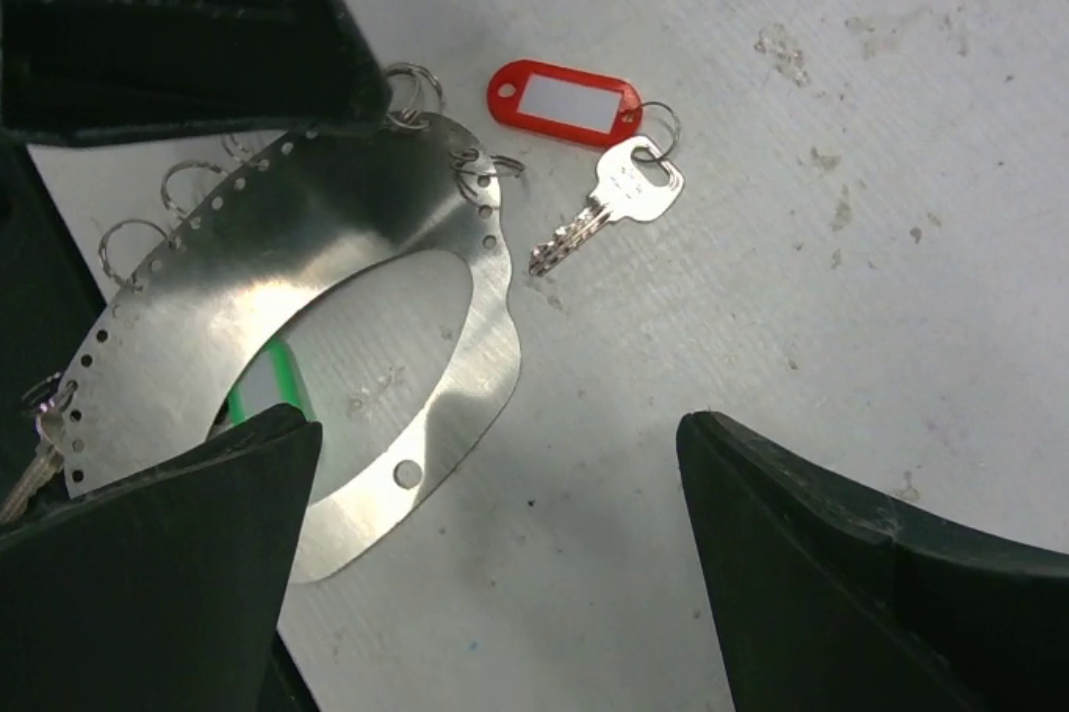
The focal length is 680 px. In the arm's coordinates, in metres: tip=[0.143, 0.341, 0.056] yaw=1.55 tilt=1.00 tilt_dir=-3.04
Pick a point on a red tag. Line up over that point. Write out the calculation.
Red tag: at (579, 107)
Going straight down, the gripper lands at: (532, 419)
Offset right in the image ~ 0.016 m
Offset up in the image ~ 0.095 m
Image right, in the arm's axes = (cos(yaw), sin(yaw)) = (cos(1.55), sin(1.55)) = (0.021, 1.000)
Image up, in the arm's axes = (-sin(yaw), cos(yaw)) = (-1.000, 0.021)
Move = offset right * image right + offset up * image up = 0.016 * (0.021, 1.000) + 0.095 * (-1.000, 0.021) = (-0.095, 0.018) m
Goal = tip + move = (0.143, 0.341) + (-0.095, 0.018) = (0.048, 0.359) m
Length of the move = sqrt((-0.095)**2 + 0.018**2) = 0.097 m
Lined up to begin with (within 0.02 m)? 0.097 >= 0.02, so no
